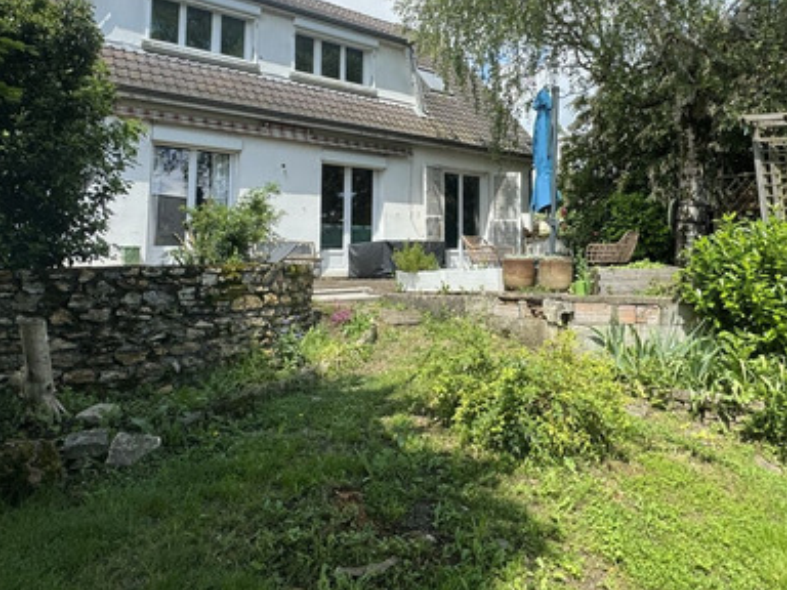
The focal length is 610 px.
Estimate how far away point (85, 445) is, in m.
4.26
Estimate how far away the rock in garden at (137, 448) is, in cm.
431.8
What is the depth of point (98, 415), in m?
4.91
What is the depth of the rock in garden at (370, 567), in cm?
293.5
